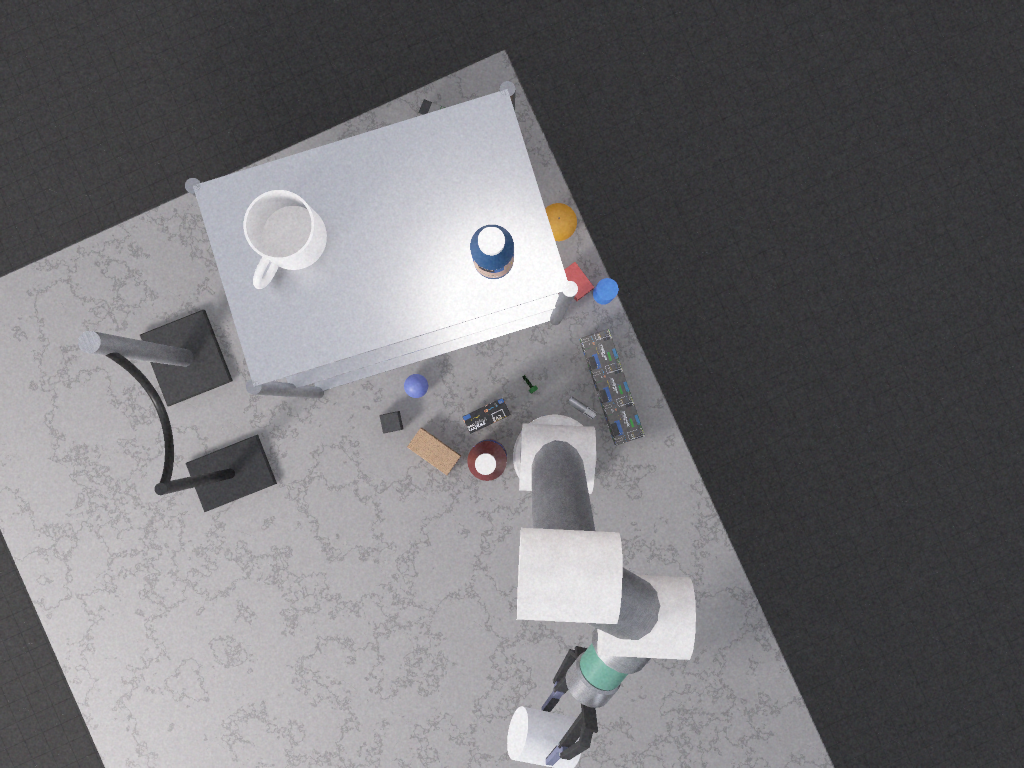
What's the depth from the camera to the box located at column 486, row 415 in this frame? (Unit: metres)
1.61 meters

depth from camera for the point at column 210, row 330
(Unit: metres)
1.68 meters

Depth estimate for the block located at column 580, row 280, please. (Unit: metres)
1.67 meters

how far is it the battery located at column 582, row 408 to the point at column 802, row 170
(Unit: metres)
1.09 meters

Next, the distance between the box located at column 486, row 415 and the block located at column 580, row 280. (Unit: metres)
0.27 meters

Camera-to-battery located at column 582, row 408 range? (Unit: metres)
1.68 meters

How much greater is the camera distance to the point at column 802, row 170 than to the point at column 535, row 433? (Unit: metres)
0.88 meters

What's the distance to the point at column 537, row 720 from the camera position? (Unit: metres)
1.45 meters

